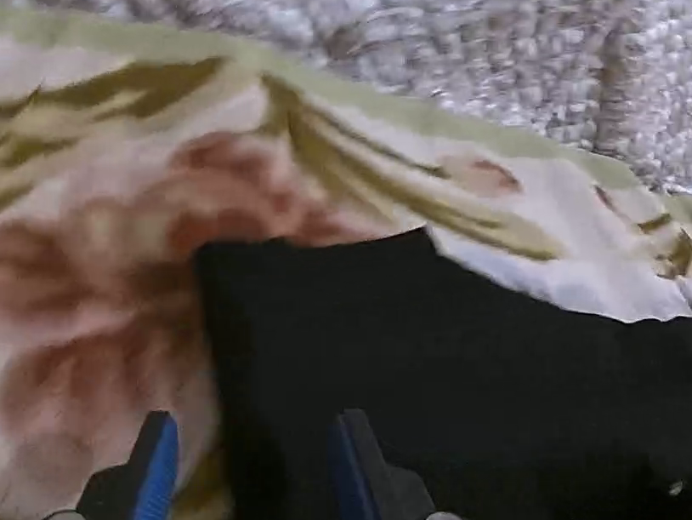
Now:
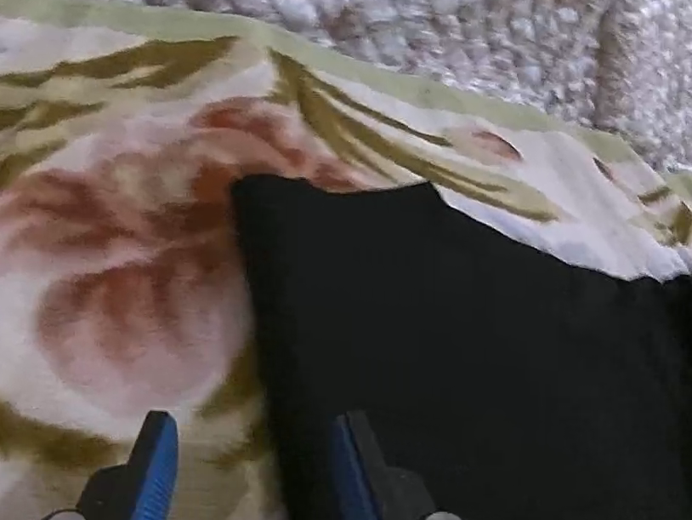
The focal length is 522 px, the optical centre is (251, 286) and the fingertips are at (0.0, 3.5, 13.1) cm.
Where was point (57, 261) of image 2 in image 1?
[21, 328]
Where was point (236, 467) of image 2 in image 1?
out of view
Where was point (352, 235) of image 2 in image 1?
[340, 300]
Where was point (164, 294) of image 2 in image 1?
[134, 368]
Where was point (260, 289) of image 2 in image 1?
[226, 376]
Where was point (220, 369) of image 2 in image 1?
[190, 458]
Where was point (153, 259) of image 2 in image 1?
[123, 326]
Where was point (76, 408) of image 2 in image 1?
[36, 502]
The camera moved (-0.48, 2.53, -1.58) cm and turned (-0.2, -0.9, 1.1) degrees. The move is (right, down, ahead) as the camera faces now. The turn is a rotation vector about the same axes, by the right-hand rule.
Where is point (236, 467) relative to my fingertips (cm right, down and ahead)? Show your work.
Same point in image 1: out of view, so can't triangulate
Depth ≈ 14.8 cm
Right of the camera ≈ -0.4 cm
Down from the camera ≈ 5.4 cm
From the fingertips = (right, down, depth) - fingertips = (-0.4, 5.4, 14.8) - (0.0, 3.5, 13.1) = (-0.4, 1.9, 1.7) cm
Between the fingers? no
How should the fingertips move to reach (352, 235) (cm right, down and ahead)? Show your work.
Same point in image 1: (340, 300)
Lens distortion: small
Without the rotation = (340, 300) rotated by (0.2, 0.9, -1.1) degrees = (349, 296)
Parallax in y = 296 - 235 = 61 px
Pixels from centre = 296 - 286 = 10 px
Depth = (focal length × move down - pixels from centre × move ahead) / parallax = (522 × 2.53 - 10 × (-1.58)) / 61 = (1320.66 - (-15.8)) / 61 = 1336.46 / 61 = 21.9 cm
Right of the camera = (x - centre x) × depth / focal length = (352 - 251) × 21.9 / 522 = 4.2 cm
Down from the camera = (y - centre y) × depth / focal length = (235 - 286) × 21.9 / 522 = -2.1 cm
From the fingertips = (right, down, depth) - fingertips = (4.2, -2.1, 21.9) - (0.0, 3.5, 13.1) = (4.2, -5.6, 8.8) cm
Between the fingers? no
